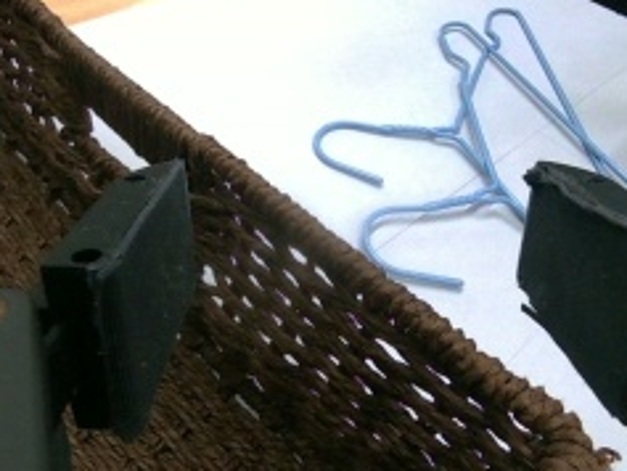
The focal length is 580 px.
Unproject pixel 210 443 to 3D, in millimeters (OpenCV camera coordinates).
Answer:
(-42, 86, 234)

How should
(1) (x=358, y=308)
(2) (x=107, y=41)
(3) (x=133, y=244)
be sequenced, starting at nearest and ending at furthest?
(3) (x=133, y=244), (1) (x=358, y=308), (2) (x=107, y=41)

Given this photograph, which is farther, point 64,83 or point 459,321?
point 459,321

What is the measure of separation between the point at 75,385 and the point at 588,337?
80mm

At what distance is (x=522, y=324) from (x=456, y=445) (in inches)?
6.21

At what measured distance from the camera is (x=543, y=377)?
277 millimetres

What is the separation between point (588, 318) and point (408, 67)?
391 mm

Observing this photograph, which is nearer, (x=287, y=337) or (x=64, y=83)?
(x=287, y=337)

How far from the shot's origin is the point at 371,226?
33.2cm

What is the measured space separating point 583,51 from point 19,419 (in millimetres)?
553

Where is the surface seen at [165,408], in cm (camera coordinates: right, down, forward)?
(-6.3, 7.4, 24.2)

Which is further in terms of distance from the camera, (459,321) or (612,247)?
(459,321)

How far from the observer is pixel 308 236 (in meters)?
0.17

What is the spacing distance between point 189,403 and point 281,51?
0.966 feet

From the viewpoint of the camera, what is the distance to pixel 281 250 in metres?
0.18

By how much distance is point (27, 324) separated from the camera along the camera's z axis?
7.2cm

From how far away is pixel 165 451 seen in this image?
230 millimetres

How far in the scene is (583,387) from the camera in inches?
10.86

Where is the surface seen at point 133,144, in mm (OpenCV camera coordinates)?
(-69, -35, 223)

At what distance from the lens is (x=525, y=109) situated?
0.43 metres

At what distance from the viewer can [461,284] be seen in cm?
31.0

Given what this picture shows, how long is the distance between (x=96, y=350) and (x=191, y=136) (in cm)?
12.8

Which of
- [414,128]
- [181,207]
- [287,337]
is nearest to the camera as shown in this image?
[181,207]
